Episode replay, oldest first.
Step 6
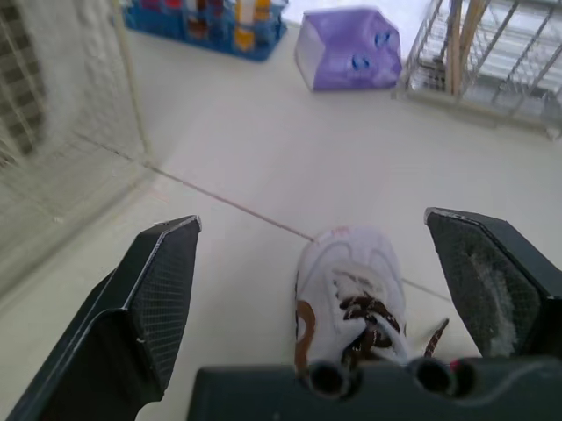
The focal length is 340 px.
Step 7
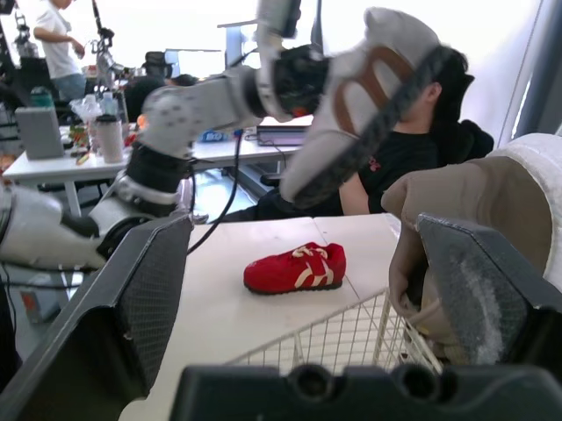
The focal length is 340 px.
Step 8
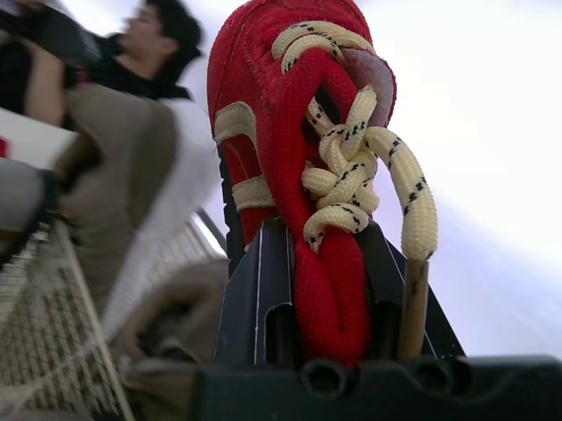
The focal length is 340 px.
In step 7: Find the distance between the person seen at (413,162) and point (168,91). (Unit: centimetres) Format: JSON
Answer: {"answer_cm": 78.3}
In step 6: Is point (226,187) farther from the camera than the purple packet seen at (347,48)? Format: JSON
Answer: {"answer": false}
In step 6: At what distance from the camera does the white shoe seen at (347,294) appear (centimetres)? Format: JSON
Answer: {"answer_cm": 21.0}
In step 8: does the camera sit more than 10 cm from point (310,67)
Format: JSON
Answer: {"answer": false}
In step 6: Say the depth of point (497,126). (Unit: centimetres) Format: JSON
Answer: {"answer_cm": 44.1}
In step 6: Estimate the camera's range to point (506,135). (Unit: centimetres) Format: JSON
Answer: {"answer_cm": 43.2}
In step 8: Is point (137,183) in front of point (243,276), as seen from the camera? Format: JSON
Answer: {"answer": false}
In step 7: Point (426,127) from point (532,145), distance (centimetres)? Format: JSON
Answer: {"answer_cm": 87.9}
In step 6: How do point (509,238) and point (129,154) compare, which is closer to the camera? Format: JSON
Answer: {"answer": "point (509,238)"}
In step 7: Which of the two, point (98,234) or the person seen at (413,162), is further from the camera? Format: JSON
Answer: {"answer": "person seen at (413,162)"}
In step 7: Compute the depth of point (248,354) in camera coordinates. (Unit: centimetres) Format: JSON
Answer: {"answer_cm": 26.3}
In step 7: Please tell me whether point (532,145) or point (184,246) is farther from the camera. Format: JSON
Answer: {"answer": "point (532,145)"}
